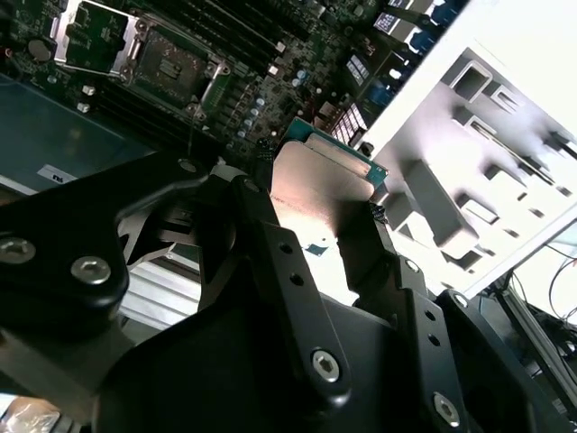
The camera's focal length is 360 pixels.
Give the range difference of the motherboard socket at (172, 59) relative to the cpu at (320, 189). A rough figure will do. Don't use digits.
Two hundred millimetres.
depth from camera for pixel (444, 54)
A rough figure will do. Don't use digits.
Two hundred six millimetres.
Looking at this photo, what's the depth of pixel (237, 337)? A rough figure will do. Don't use digits.
Sixty-nine millimetres.
how much deeper in the frame is pixel (379, 167) than pixel (188, 179)
A rough figure will do. Don't use digits.
Thirty-seven millimetres.
Let me know the depth of pixel (550, 325). A rough figure will do. Don't use digits.
One thousand seven hundred fifty-one millimetres.
distance from camera to pixel (337, 143)? A rough figure will do. Don't use digits.
One hundred thirty-six millimetres.
